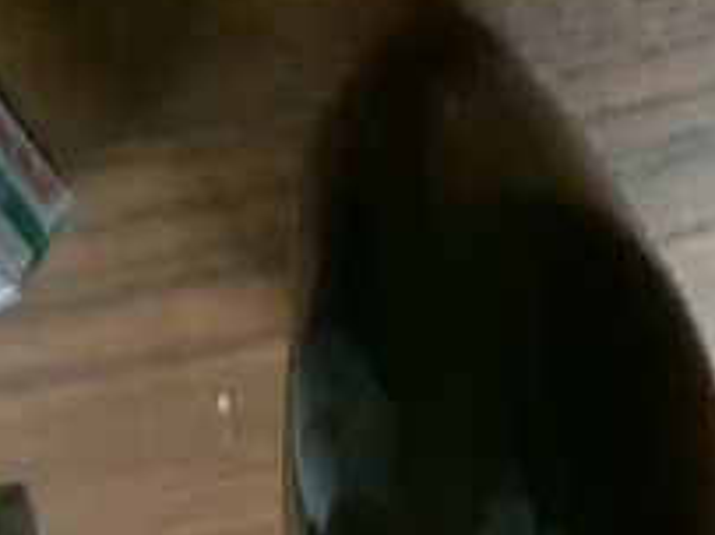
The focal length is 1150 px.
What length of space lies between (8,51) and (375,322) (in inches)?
2.87

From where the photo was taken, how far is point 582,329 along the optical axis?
0.260 feet

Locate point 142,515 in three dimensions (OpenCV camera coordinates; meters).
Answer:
(-0.030, 0.034, 0.164)

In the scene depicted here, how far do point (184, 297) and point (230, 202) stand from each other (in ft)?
0.048

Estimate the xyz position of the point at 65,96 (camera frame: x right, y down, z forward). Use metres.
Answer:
(-0.035, -0.021, 0.138)

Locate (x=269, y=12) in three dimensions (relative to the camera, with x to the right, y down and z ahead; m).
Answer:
(-0.010, -0.030, 0.134)

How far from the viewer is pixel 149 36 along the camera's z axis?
0.135 meters

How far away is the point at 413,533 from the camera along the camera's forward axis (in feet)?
0.227

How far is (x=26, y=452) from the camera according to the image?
0.523ft

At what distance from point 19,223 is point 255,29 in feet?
0.115

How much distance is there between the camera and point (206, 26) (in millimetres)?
134

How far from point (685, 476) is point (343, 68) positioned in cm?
7.8

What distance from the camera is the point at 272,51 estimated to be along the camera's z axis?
136 mm

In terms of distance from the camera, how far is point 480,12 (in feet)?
0.439

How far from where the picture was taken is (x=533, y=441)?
71mm

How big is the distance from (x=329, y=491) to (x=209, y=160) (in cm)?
7.2

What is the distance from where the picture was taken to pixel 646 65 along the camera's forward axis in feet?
0.449
